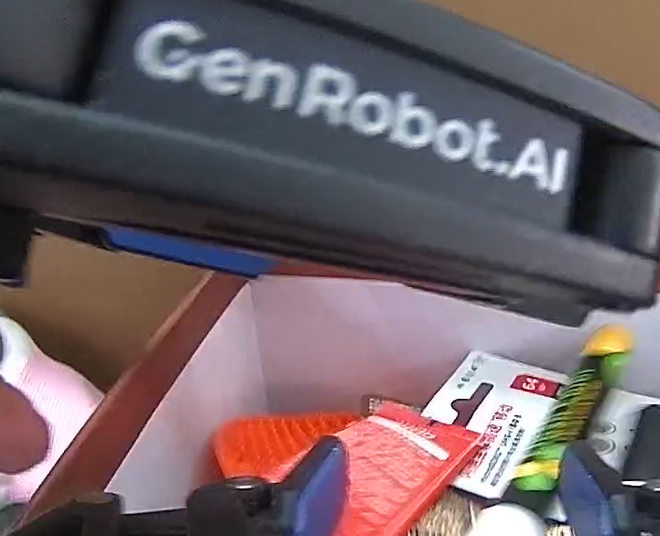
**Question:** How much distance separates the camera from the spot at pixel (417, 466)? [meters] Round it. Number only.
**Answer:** 0.19

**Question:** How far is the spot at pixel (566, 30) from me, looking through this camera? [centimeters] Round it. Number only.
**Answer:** 20

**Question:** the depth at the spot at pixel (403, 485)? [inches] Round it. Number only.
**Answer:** 7

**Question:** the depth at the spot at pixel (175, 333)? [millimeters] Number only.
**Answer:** 211

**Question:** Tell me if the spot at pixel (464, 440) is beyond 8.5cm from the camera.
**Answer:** yes

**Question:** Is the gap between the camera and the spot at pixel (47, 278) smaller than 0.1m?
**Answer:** no

